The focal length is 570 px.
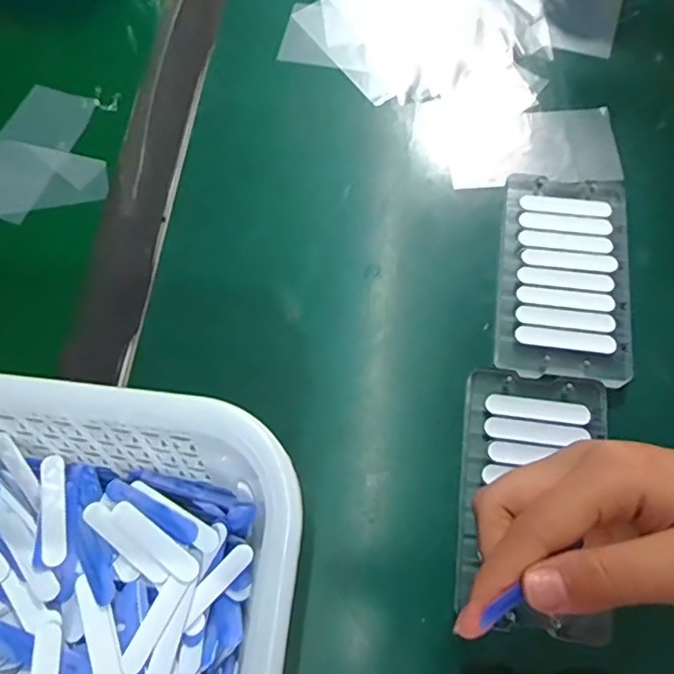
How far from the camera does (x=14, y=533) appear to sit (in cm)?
26.3

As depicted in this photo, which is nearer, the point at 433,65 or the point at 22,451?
the point at 22,451

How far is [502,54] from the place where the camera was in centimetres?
38.6

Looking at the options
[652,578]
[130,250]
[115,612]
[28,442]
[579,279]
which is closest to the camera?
[652,578]

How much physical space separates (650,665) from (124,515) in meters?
0.246

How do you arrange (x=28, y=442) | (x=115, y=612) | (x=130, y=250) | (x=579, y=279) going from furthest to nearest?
(x=130, y=250), (x=579, y=279), (x=28, y=442), (x=115, y=612)

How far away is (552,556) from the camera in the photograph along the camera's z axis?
0.195m

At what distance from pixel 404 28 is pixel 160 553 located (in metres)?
0.370

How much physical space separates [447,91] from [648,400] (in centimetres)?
23.1

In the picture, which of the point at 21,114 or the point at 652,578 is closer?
the point at 652,578

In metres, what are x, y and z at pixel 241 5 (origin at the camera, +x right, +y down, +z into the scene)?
(-0.069, -0.239, 0.413)

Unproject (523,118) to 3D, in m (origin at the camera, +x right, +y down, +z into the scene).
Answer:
(0.120, -0.140, 0.368)

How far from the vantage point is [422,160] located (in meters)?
0.364

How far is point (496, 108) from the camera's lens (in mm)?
373

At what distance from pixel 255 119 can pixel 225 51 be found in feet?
0.193

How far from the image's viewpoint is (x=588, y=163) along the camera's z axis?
1.161 feet

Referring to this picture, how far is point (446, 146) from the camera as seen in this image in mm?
367

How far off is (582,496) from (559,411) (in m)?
0.101

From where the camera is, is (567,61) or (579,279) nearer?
(579,279)

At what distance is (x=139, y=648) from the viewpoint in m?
0.234

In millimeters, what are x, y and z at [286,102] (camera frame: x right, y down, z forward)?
(-35, -160, 392)

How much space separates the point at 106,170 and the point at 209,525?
9.57 inches

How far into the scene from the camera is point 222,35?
1.330 ft
